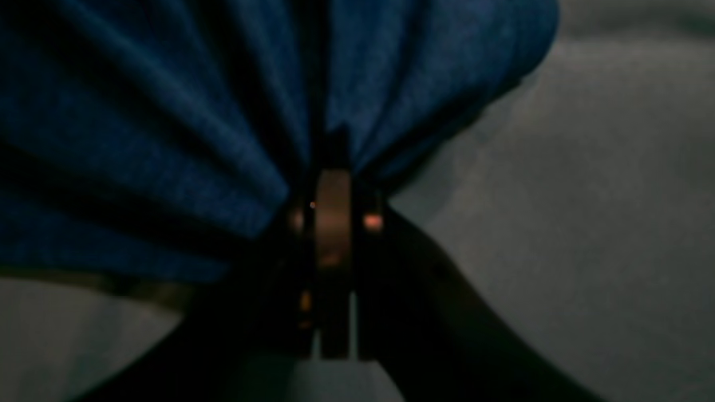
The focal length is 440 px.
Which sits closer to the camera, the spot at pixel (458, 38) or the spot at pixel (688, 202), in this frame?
the spot at pixel (458, 38)
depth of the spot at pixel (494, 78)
about 12.9 cm
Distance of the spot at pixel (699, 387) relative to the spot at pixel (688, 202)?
about 5.9 cm
